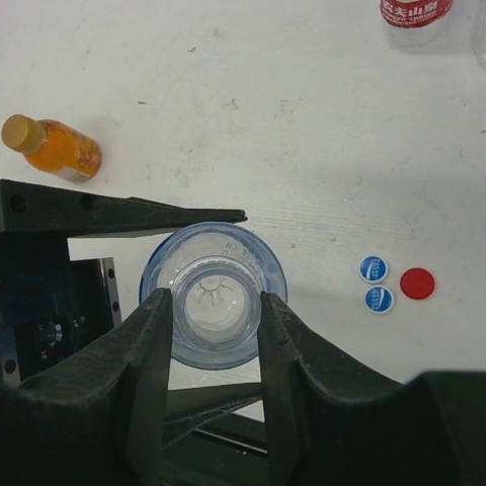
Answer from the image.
**Question:** If you subtract the horizontal image position of the gold cap located at (22,134) from that of the red cap located at (415,280), measured from the left edge, is the result positive?
**Answer:** yes

**Question:** Moving the red cap located at (415,280) only sideways to close the gap with the gold cap located at (22,134), does it go left or right?
**Answer:** left

